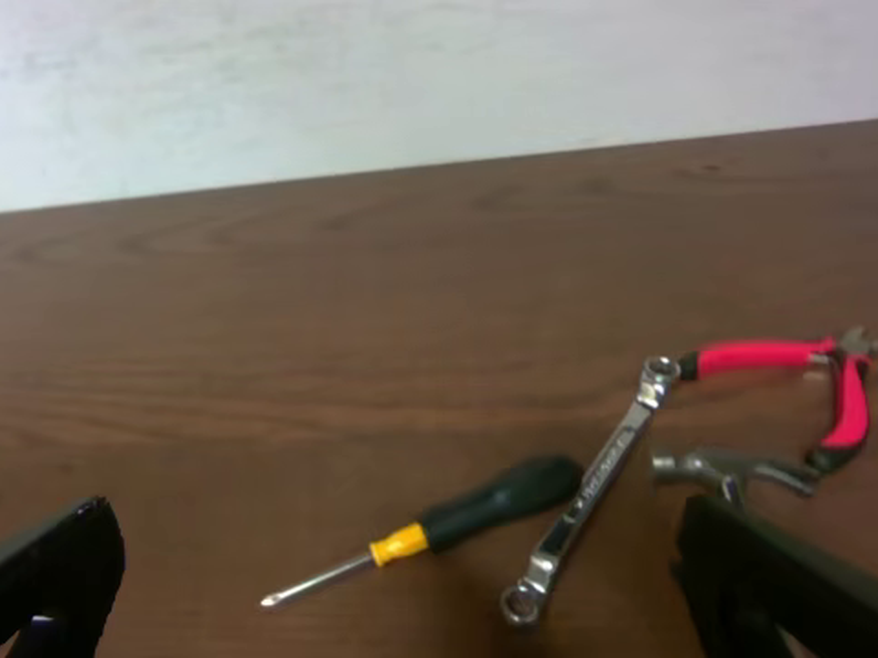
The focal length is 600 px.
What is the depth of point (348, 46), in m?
0.524
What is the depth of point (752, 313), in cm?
34.9
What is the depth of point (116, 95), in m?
0.572
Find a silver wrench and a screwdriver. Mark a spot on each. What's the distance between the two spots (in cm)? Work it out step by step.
Silver wrench: pixel (525, 596), depth ~ 23.7 cm
Screwdriver: pixel (536, 483), depth ~ 26.2 cm
Gap in the image plane ~ 4.0 cm
Depth gap = 26.2 - 23.7 = 2.5 cm
Distance = sqrt(gap in the image plane**2 + depth gap**2) = sqrt(4.0**2 + 2.5**2) = 4.7 cm
